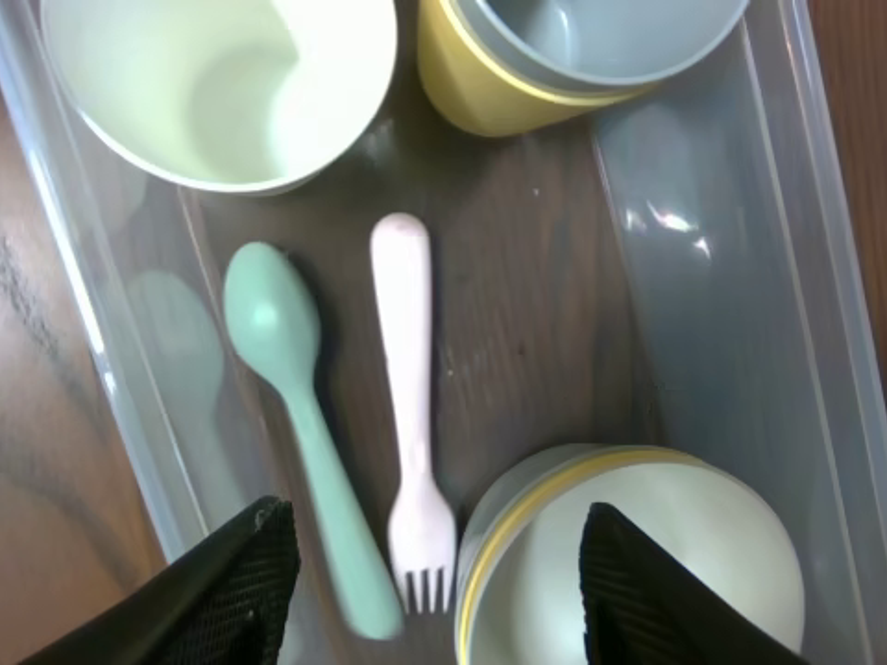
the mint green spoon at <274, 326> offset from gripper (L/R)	left: 0.05 meters
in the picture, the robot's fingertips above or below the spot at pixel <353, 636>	above
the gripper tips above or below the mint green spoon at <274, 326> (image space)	below
